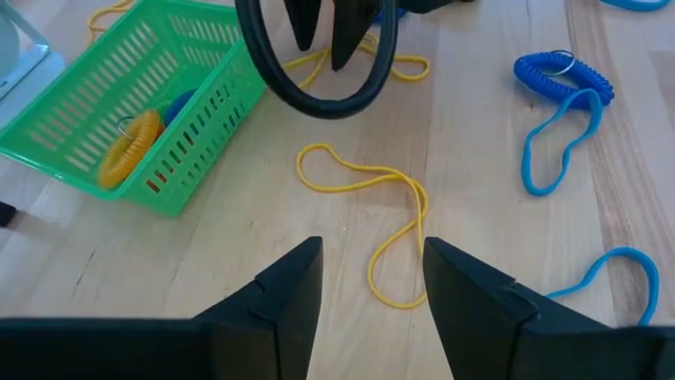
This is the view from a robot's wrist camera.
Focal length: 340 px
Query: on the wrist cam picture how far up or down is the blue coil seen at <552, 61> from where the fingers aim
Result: up 61 mm
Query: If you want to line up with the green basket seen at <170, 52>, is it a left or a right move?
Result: left
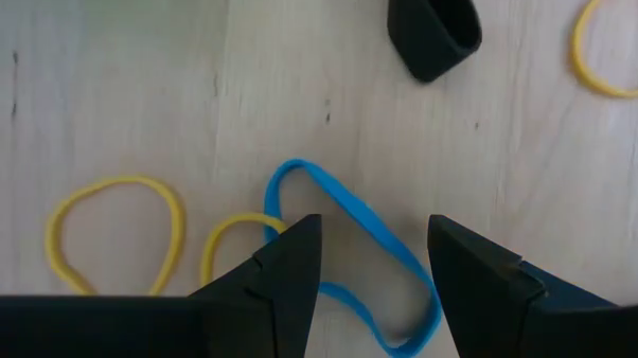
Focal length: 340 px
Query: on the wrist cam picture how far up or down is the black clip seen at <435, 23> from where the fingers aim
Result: up 61 mm
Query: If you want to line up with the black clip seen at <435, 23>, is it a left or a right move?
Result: right
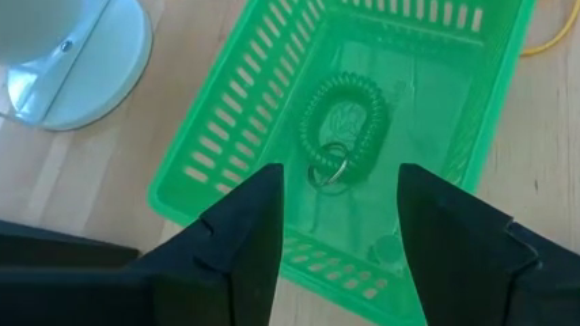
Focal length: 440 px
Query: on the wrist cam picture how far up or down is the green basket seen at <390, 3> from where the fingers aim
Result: up 28 mm
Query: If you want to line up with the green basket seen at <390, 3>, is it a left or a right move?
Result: right
